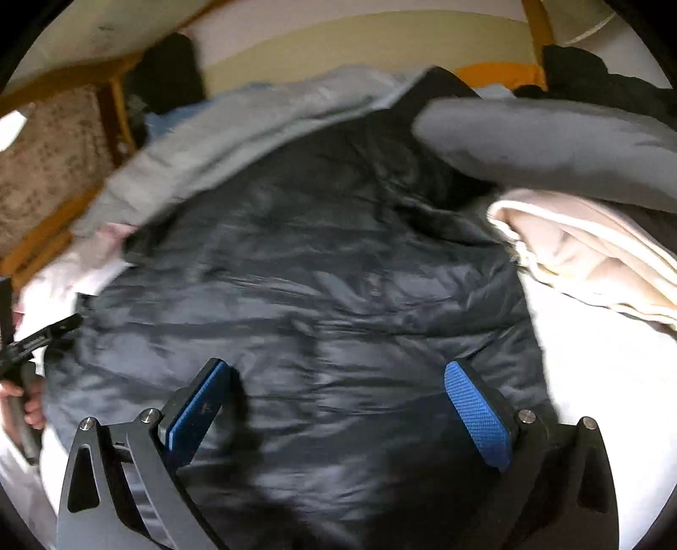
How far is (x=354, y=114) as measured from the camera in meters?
0.585

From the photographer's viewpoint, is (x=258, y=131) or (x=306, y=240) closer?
(x=306, y=240)

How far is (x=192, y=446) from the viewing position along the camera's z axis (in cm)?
7.2

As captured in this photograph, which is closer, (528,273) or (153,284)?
(528,273)

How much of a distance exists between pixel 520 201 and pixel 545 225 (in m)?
0.025

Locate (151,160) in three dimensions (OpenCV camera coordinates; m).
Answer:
(-0.623, -0.418, 0.633)

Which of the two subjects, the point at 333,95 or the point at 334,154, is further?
the point at 333,95

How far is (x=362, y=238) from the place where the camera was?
236mm

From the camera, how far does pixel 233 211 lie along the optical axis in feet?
0.978

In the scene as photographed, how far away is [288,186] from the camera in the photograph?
0.277 m

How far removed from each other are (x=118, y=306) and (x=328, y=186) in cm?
30.0

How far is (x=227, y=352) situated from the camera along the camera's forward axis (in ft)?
0.519

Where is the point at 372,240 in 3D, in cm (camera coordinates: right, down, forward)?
(3.1, -4.1, 23.2)

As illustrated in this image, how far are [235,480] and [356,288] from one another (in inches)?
5.79

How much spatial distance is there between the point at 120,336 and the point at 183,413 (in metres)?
0.206

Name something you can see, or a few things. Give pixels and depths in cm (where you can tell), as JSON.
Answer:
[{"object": "darker grey garment", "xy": [550, 144]}, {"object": "cream garment", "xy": [593, 254]}, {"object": "light grey garment", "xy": [237, 140], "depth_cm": 56.9}]

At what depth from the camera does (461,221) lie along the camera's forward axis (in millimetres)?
183

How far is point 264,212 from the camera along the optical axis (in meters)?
0.276
